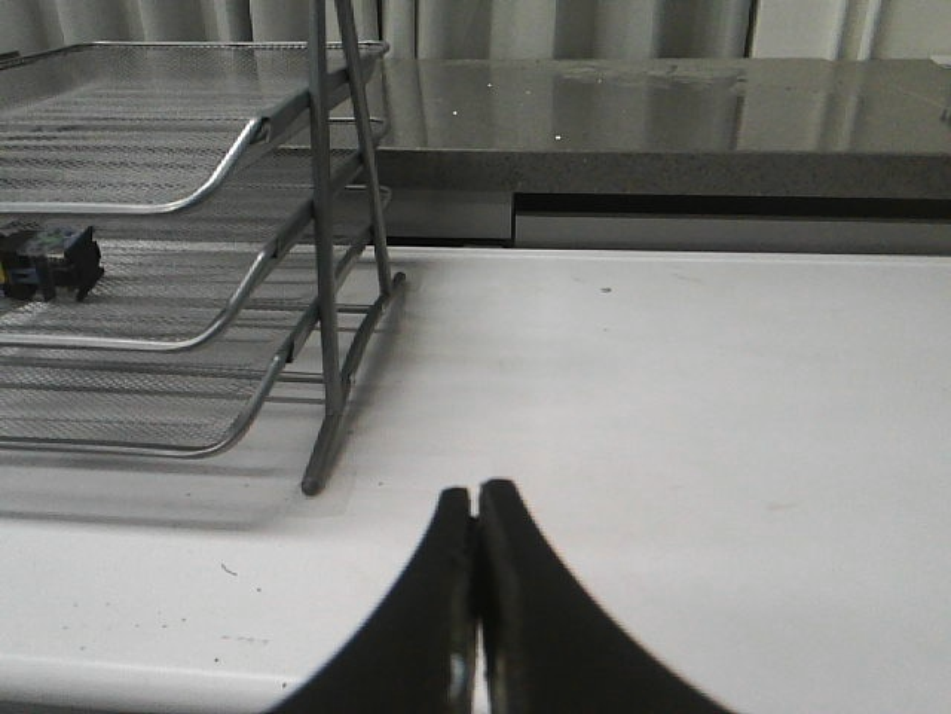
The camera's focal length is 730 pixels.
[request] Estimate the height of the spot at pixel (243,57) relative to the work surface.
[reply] 17.1 cm
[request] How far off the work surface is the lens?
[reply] 26.1 cm
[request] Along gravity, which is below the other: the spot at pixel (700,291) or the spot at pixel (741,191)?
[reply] the spot at pixel (700,291)
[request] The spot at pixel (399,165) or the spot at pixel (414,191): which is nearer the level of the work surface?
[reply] the spot at pixel (414,191)
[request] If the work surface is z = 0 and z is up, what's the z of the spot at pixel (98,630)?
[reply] 0.0 cm
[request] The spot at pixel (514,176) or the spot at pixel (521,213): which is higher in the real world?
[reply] the spot at pixel (514,176)
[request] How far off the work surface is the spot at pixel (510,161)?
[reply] 8.4 cm
